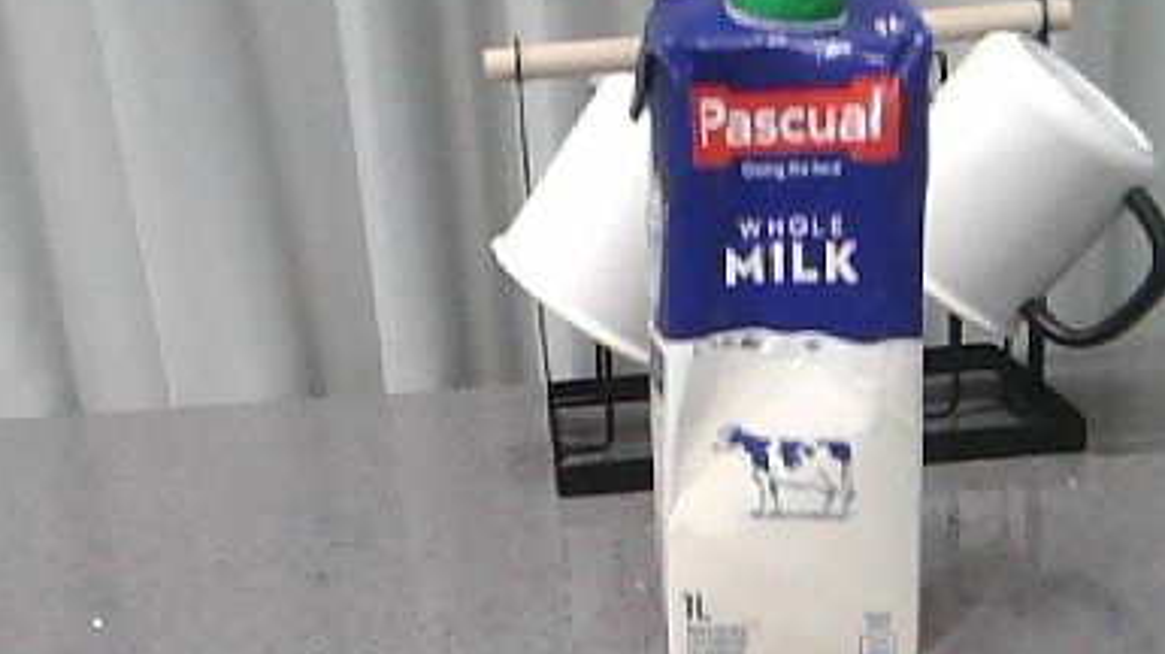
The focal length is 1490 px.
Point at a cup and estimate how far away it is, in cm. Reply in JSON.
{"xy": [1039, 158], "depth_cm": 55.6}
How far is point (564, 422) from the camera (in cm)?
68.4
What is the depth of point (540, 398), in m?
0.76
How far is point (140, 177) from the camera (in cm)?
76.1
